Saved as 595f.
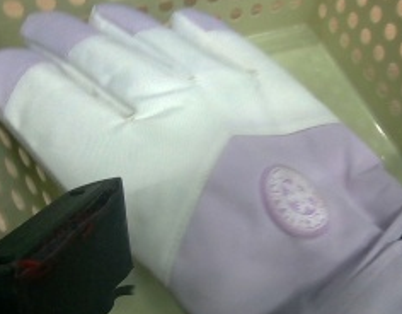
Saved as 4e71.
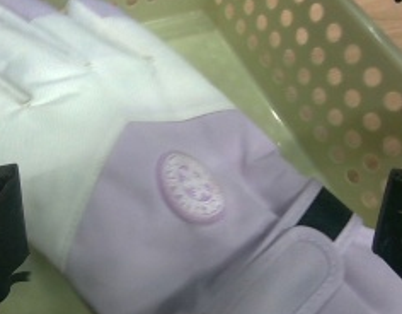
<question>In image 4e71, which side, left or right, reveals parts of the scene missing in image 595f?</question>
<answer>Right.</answer>
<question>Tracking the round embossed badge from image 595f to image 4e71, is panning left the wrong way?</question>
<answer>No.</answer>
